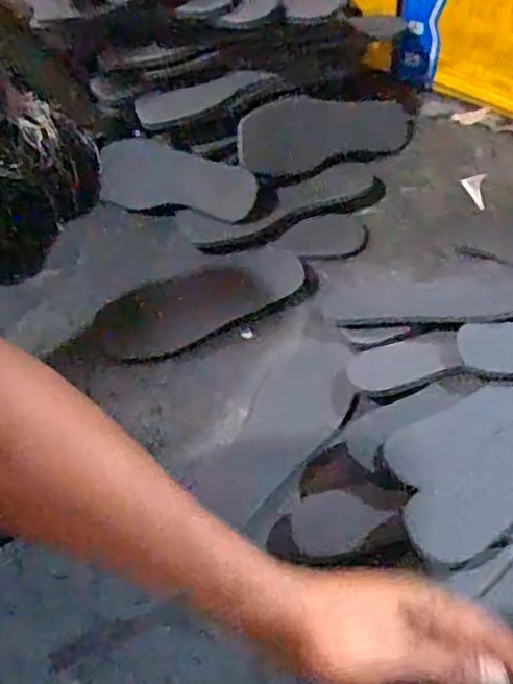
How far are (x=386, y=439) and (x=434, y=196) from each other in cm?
37.7

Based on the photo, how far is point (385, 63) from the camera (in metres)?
0.862

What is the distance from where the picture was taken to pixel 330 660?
1.137 ft

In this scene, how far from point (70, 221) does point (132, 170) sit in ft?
0.345

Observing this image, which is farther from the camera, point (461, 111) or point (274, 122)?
point (461, 111)

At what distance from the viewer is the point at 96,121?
2.671ft

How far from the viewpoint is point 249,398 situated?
0.699 meters

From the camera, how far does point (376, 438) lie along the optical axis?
64.1 centimetres

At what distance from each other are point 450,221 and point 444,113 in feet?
0.591

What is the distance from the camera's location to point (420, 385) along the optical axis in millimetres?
659

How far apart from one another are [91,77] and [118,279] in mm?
245

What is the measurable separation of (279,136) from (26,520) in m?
0.581

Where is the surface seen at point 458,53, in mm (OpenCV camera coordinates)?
(259, -372, 843)

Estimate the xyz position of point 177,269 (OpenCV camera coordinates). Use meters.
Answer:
(-0.097, -0.089, 0.797)

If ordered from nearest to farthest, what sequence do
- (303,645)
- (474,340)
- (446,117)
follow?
(303,645), (474,340), (446,117)

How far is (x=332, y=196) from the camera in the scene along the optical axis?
810 millimetres

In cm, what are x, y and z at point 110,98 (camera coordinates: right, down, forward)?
(-18.1, -29.9, 78.9)

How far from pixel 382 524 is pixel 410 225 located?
0.396 m

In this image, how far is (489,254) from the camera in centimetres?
78.9

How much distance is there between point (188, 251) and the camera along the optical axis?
79.8cm

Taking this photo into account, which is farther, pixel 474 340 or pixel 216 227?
pixel 216 227

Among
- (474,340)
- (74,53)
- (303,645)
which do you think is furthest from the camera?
(74,53)

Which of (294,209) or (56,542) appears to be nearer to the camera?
(56,542)
